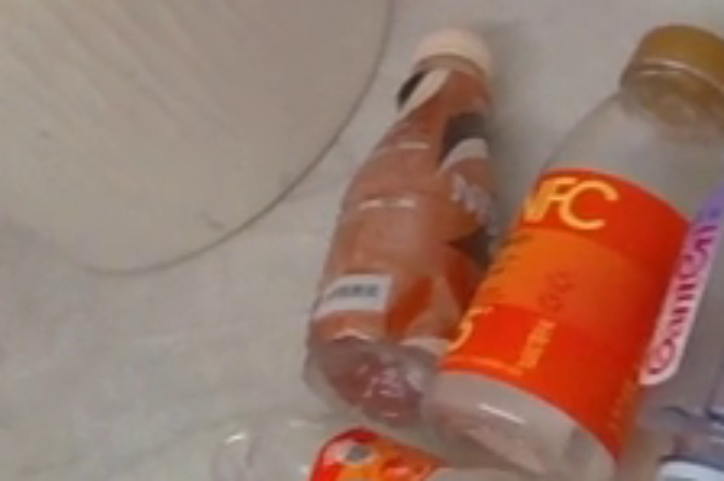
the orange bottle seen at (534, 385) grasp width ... 4.6 centimetres
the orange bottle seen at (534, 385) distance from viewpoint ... 35.1 centimetres
